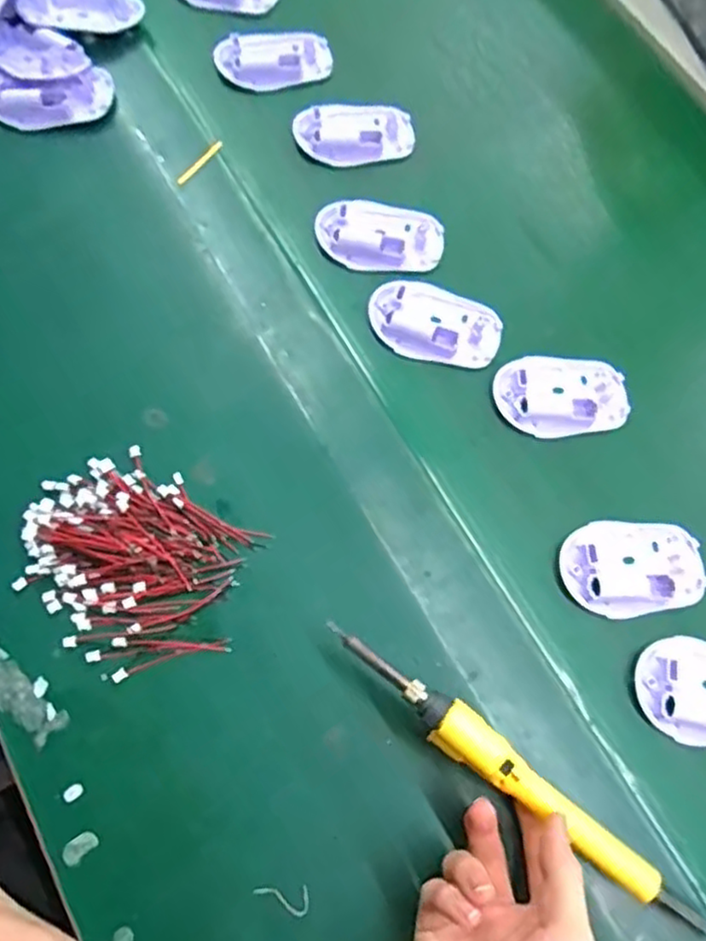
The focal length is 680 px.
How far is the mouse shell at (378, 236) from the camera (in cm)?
51.4
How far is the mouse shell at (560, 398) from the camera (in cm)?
47.9
